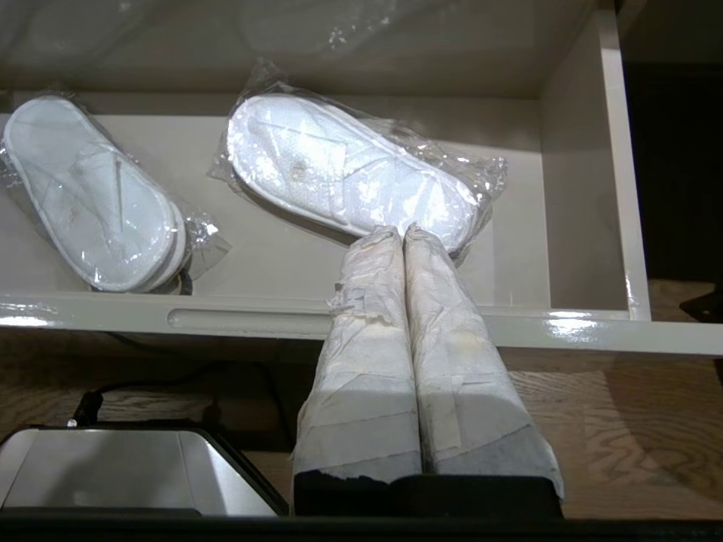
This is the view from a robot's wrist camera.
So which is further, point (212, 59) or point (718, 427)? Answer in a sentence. Point (718, 427) is farther.
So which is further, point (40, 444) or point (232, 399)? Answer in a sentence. Point (232, 399) is farther.
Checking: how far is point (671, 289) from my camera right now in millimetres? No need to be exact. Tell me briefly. About 877 mm.
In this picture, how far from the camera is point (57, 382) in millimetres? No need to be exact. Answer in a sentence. It's 856 mm away.
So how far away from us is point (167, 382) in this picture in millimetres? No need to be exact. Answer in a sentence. The camera is 853 mm from point (167, 382).
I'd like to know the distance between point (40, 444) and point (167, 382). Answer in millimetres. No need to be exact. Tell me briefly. Around 267 mm, point to point.
